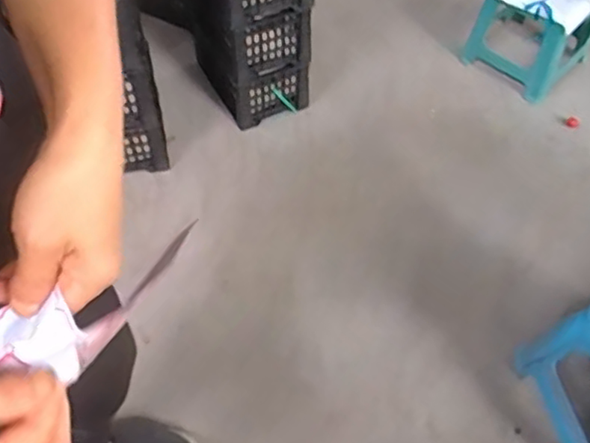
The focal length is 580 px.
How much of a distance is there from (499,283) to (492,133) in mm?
468

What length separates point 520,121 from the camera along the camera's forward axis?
5.135 feet

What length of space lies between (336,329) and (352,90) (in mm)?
675

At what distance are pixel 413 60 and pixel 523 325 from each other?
0.808m

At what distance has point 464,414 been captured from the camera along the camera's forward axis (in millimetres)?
1086

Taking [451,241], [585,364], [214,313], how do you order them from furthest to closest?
[451,241], [214,313], [585,364]

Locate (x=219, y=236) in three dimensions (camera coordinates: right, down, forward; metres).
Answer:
(-0.165, 0.033, 1.294)

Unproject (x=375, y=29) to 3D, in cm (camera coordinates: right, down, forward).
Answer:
(22.9, -54.2, 161.7)

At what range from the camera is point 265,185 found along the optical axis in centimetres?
140.9

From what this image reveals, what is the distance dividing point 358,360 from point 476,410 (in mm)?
236

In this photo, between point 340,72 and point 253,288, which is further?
point 340,72

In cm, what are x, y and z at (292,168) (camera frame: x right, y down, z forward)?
(-0.4, -13.2, 144.7)

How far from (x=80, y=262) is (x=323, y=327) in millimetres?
904

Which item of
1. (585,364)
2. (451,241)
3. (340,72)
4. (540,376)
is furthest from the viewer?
(340,72)

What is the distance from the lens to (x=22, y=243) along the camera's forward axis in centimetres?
30.1

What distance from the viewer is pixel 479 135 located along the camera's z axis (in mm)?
1522

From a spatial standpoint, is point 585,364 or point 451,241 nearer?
point 585,364

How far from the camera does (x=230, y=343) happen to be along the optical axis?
3.815 ft

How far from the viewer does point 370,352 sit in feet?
3.790

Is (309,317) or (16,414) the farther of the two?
(309,317)

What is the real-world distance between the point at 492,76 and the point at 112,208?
1.539 metres

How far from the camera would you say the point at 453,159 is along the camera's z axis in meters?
1.480

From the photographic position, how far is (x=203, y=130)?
145.8 centimetres
